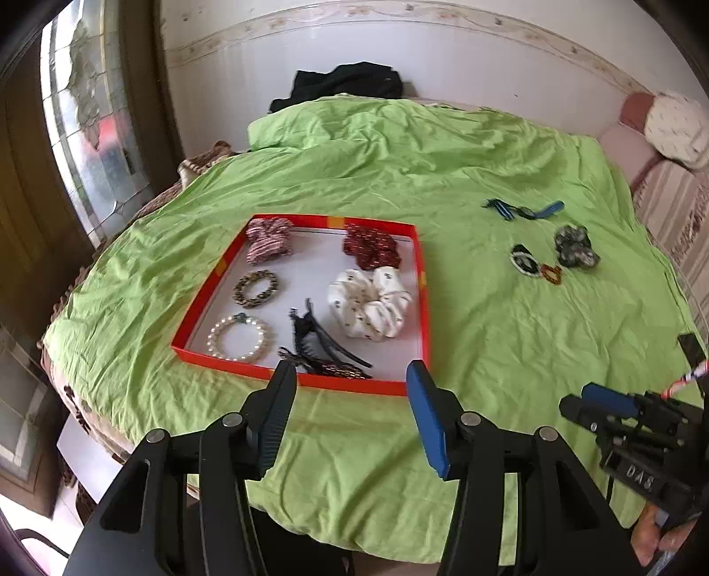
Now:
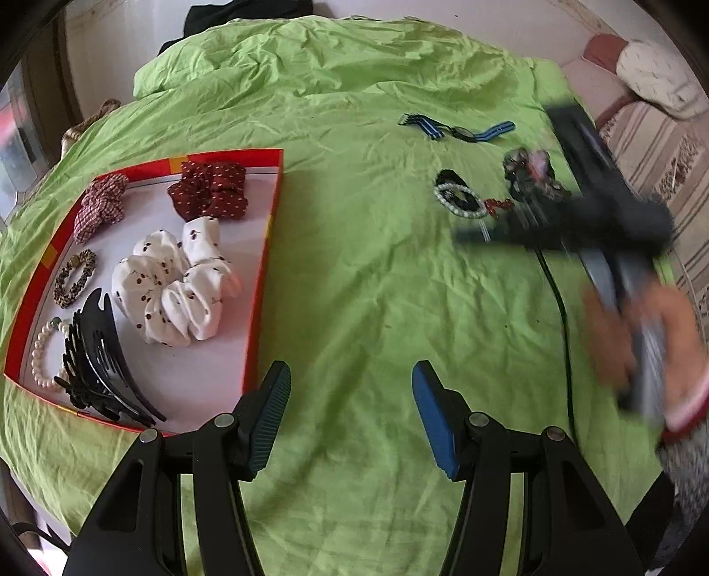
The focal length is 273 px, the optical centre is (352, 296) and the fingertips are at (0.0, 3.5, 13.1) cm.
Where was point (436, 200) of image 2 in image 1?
[511, 266]
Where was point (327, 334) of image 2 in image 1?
[457, 341]
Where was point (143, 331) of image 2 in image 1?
[350, 328]
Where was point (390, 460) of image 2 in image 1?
[494, 404]
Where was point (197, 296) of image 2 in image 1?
[393, 311]
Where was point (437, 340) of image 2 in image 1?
[514, 348]
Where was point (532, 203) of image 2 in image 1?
[573, 268]
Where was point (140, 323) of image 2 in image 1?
[348, 323]
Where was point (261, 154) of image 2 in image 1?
[399, 227]
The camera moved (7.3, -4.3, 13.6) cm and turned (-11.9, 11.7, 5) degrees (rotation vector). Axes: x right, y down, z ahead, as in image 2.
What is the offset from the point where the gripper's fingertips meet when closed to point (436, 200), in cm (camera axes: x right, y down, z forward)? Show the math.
In image 1: (511, 266)
Lens distortion: too large to triangulate
Depth ~ 25.7 cm
Right of the camera ~ 8.6 cm
Down from the camera ~ -9.7 cm
Offset = (right, down, depth) - fingertips = (8.6, -9.7, 25.7) - (0.0, 3.5, 13.1) = (8.6, -13.2, 12.6) cm
Between the fingers? no
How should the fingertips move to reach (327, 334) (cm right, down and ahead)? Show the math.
In image 1: (457, 341)
Lens distortion: too large to triangulate
Depth ~ 16.8 cm
Right of the camera = (x - centre x) * depth / focal length = (327 - 352) * 16.8 / 273 = -1.5 cm
Down from the camera = (y - centre y) * depth / focal length = (334 - 296) * 16.8 / 273 = 2.3 cm
Offset = (right, down, depth) - fingertips = (-1.5, 2.3, 16.8) - (0.0, 3.5, 13.1) = (-1.5, -1.2, 3.7) cm
Between the fingers? no
